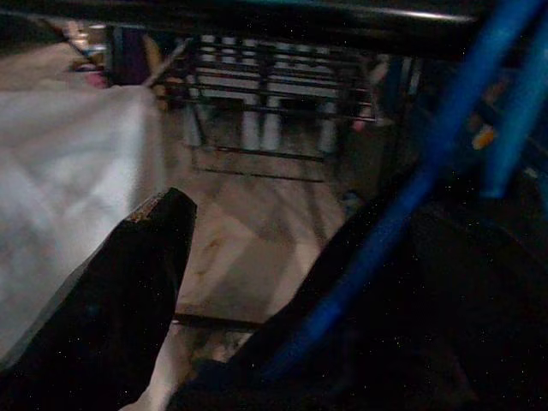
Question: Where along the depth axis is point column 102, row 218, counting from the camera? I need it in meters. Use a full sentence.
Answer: Seen from the camera, point column 102, row 218 lies at a depth of 0.227 meters.

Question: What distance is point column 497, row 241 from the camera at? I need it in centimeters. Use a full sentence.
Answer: Along the camera's viewing axis, point column 497, row 241 is 6.9 centimeters out.

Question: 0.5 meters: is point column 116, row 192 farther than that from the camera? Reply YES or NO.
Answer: NO.

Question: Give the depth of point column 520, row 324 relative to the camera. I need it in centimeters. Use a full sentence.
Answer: Point column 520, row 324 is at a depth of 6.1 centimeters.

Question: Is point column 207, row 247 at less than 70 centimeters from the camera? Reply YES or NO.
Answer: NO.

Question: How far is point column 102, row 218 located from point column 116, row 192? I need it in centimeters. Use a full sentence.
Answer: A straight line from point column 102, row 218 to point column 116, row 192 would be 2.0 centimeters long.

